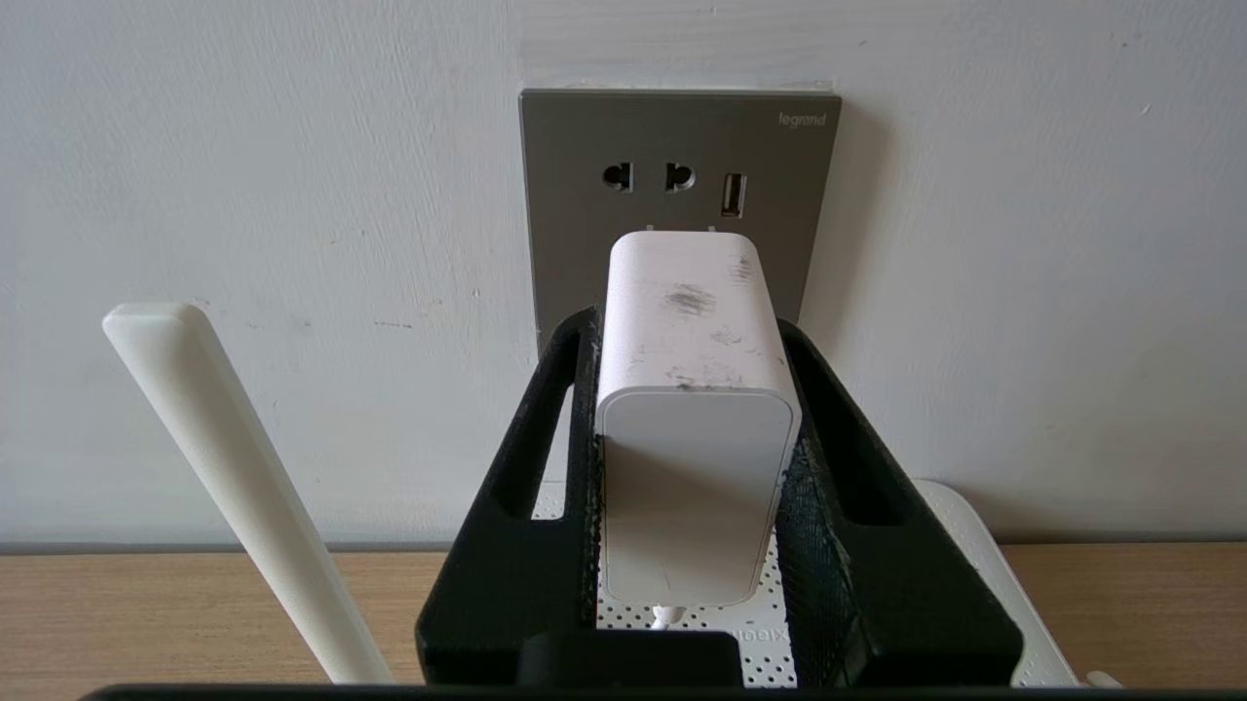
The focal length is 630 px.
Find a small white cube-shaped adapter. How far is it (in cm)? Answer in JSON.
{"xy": [694, 428], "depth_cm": 9.2}
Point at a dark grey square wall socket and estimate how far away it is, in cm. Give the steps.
Position in the image: (585, 225)
Edge pixels: (528, 221), (818, 221)
Size in pixels = 818 - 528 = 290 px
Physical size: about 8.5 cm
Distance = focal length * physical size / size in pixels = 630 * 8.5 / 290 = 18.5 cm
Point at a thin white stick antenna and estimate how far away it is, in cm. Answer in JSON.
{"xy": [243, 496], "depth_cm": 11.6}
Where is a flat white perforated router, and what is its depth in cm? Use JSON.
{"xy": [983, 546], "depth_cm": 22.4}
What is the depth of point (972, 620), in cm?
6.6
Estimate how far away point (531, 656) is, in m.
0.060
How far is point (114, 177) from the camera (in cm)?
18.0
